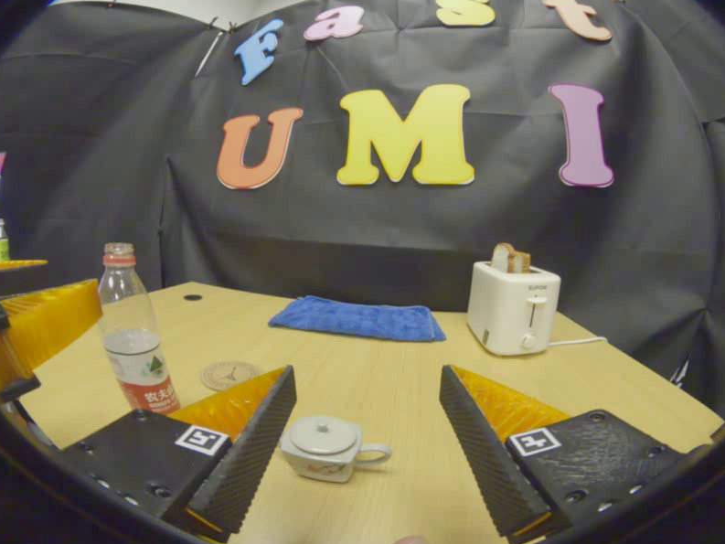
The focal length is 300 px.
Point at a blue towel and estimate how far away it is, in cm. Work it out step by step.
Location: (404, 324)
Edges: (282, 311), (438, 326)
Apparent size = sqrt((438 - 282)**2 + (326 - 311)**2) = 157 px
Actual size ~ 35.0 cm
Depth = focal length * actual size / apparent size = 300 * 35.0 / 157 = 66.9 cm
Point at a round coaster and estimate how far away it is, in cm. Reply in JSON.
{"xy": [229, 372], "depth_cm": 38.0}
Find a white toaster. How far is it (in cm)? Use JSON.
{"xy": [514, 296], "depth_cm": 46.1}
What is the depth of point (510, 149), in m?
0.629
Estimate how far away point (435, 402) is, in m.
0.345
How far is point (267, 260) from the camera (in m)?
0.923
